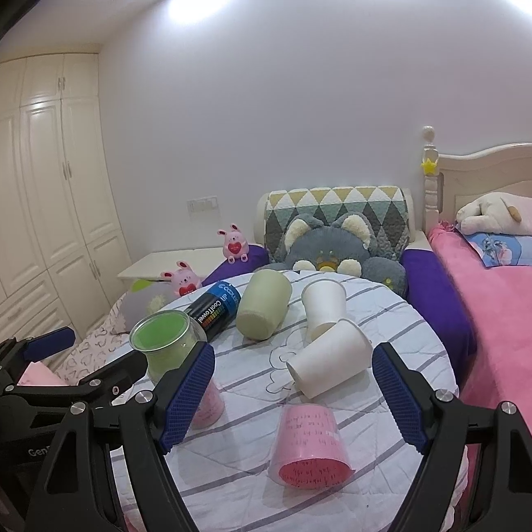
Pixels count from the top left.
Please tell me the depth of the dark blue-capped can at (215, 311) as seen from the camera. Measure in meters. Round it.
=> Close to 0.39 m.
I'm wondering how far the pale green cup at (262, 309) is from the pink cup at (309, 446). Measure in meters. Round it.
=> Looks like 0.23 m.
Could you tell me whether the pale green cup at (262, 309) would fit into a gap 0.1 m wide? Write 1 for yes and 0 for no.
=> 1
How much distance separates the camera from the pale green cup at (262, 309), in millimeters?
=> Roughly 367 mm from the viewpoint.
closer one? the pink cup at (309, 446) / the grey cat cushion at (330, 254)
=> That would be the pink cup.
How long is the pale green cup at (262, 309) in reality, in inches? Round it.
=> close to 5 in
